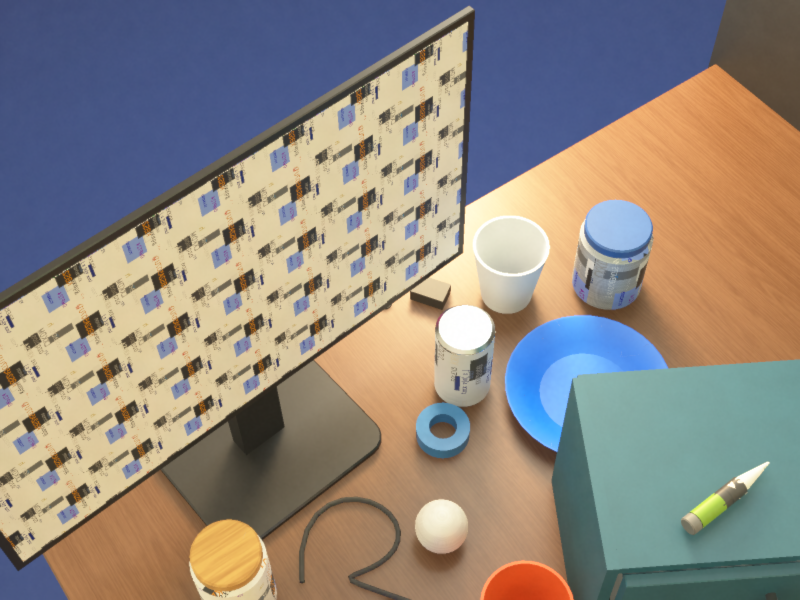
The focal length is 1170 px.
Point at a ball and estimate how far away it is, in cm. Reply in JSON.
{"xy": [441, 526], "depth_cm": 121.8}
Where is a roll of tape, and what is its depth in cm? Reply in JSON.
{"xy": [446, 416], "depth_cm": 133.8}
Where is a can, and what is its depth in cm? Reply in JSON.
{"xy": [463, 355], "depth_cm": 126.4}
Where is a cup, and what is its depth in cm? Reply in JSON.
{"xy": [509, 256], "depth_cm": 144.5}
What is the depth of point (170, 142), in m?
2.774
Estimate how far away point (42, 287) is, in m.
0.890
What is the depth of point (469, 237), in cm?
150.4
